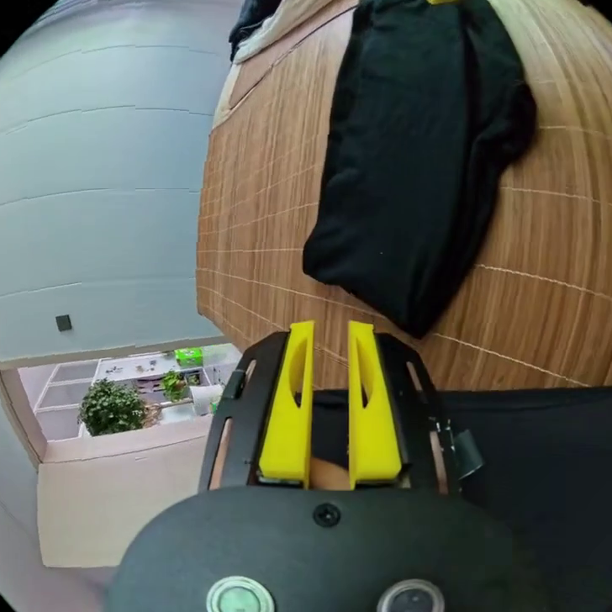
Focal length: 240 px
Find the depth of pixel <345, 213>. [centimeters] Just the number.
29.9
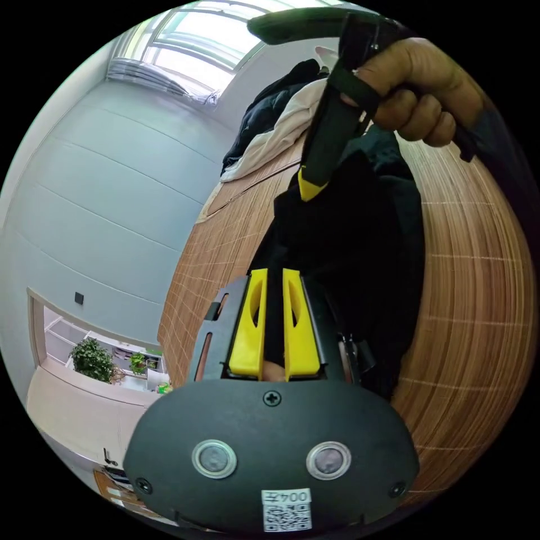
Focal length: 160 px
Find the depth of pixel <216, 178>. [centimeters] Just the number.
183.6
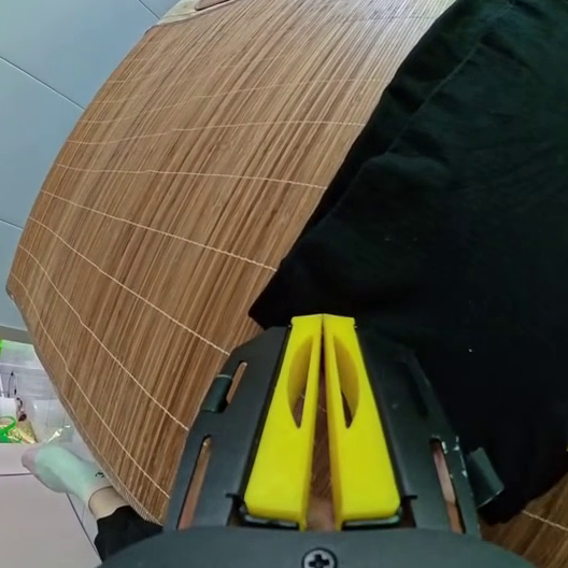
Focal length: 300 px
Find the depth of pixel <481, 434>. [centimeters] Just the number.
13.3
